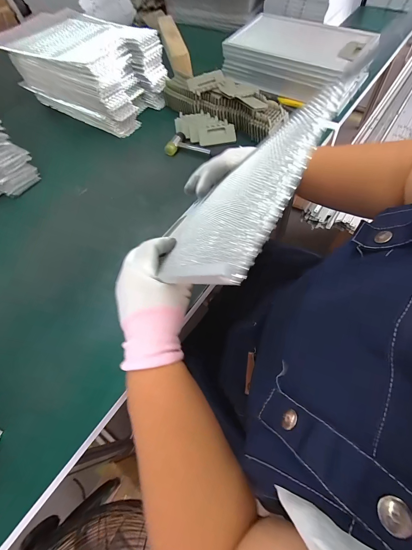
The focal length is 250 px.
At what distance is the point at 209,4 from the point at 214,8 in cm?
2.0

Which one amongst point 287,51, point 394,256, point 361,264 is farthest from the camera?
point 287,51

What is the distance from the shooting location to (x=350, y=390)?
151mm

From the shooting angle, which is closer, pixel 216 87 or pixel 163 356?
pixel 163 356

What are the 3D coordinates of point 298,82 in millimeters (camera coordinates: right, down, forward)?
(229, -465, 592)

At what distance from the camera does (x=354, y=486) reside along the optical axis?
0.119 m

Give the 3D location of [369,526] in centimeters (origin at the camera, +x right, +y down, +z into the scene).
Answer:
(7.8, 11.9, 11.1)

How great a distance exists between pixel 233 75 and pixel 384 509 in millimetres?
858

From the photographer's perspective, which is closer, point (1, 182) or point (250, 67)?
point (1, 182)

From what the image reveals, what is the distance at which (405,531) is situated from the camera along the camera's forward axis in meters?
0.103

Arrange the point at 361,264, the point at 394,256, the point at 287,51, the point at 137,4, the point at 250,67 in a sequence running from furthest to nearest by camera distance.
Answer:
the point at 137,4 > the point at 287,51 > the point at 250,67 > the point at 361,264 > the point at 394,256

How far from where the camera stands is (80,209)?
57.8 centimetres

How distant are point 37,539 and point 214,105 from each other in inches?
39.52

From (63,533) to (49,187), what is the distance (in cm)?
75.2

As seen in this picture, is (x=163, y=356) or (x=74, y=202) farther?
(x=74, y=202)

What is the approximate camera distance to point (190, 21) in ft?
2.896

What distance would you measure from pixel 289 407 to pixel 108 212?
1.706 ft

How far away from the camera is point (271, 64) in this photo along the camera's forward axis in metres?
0.610

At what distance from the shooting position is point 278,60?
0.594 meters

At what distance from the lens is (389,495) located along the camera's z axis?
4.40 inches

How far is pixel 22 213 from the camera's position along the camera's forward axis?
0.579 m

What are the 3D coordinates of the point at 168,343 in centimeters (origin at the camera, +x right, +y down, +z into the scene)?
(-3.4, 6.7, 24.5)

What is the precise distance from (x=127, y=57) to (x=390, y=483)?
2.636 feet
